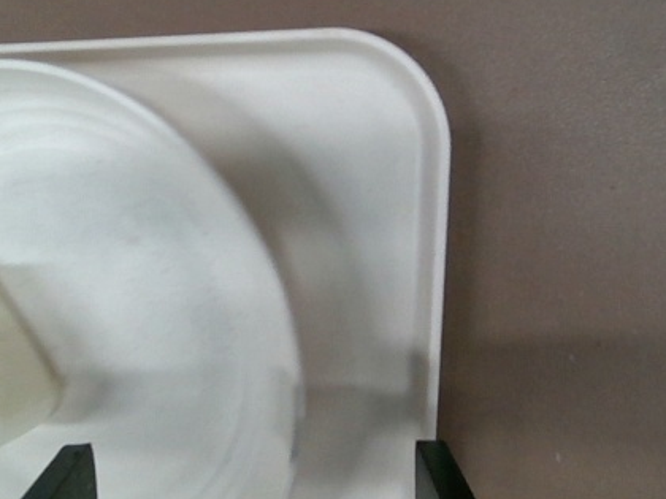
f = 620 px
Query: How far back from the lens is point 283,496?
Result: 19.6 centimetres
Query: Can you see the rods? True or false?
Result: false
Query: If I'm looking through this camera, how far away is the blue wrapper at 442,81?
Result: I'd need a view that shows the blue wrapper, and this one doesn't.
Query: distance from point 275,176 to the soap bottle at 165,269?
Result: This image doesn't seem to have a soap bottle in it.
